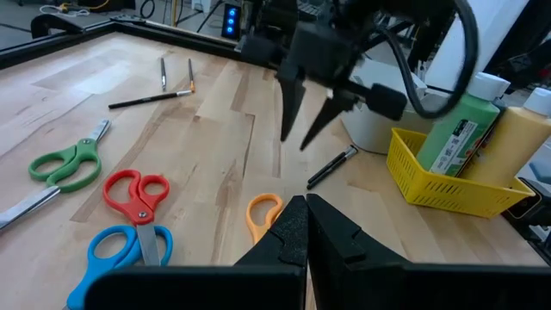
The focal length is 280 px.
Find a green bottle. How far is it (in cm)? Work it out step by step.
Location: (456, 134)
Endpoints: (431, 171), (494, 76)
Span in the image = sqrt((494 - 431)^2 + (171 - 76)^2) = 114 px
Real span ≈ 11.7 cm
Depth = focal length * real span / span in the image = 280 * 11.7 / 114 = 28.7 cm
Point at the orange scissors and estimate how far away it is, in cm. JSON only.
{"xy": [256, 229], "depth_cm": 25.3}
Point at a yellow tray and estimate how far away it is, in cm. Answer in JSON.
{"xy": [441, 192], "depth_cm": 33.1}
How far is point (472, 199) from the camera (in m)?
0.337
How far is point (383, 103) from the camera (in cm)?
27.2
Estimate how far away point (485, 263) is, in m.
0.296
